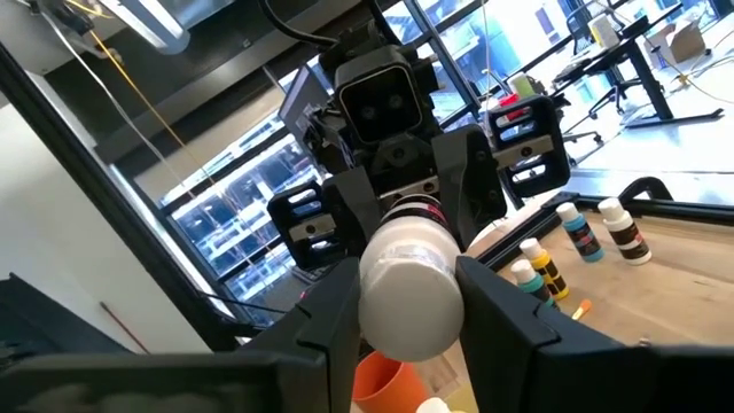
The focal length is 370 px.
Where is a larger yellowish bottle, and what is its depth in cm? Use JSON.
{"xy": [531, 248], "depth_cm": 56.1}
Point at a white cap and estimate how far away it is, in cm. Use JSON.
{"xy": [521, 269], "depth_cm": 52.3}
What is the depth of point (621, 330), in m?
0.456
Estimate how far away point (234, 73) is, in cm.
345.2
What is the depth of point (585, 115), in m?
3.812
